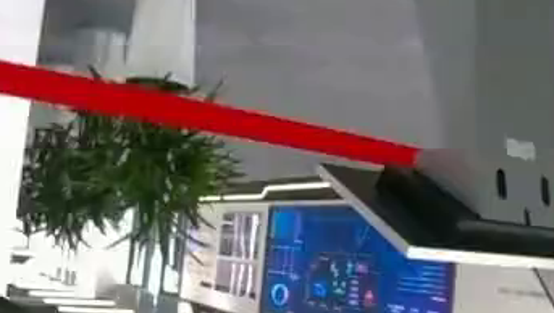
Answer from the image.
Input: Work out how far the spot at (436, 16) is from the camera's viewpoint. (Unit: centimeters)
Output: That's 120.4 centimeters.
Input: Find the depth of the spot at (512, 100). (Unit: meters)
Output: 1.128 meters from the camera.
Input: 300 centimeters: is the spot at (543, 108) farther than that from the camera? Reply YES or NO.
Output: NO.
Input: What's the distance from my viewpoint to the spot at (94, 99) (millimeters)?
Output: 1127 millimeters.
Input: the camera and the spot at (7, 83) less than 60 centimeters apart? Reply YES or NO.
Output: NO.
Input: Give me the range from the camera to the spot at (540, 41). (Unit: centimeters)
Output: Looks like 118.6 centimeters.
